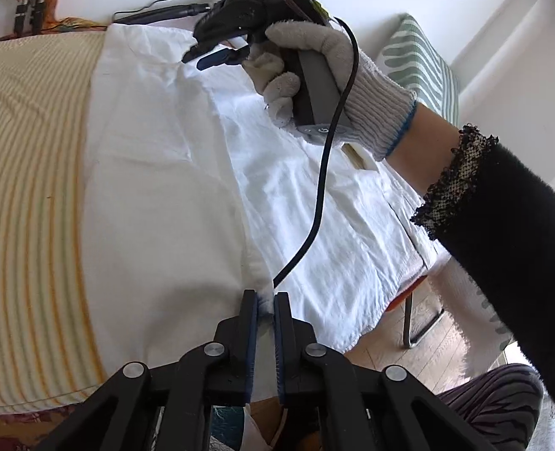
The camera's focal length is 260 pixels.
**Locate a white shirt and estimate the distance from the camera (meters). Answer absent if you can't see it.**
[164, 203], 0.152 m

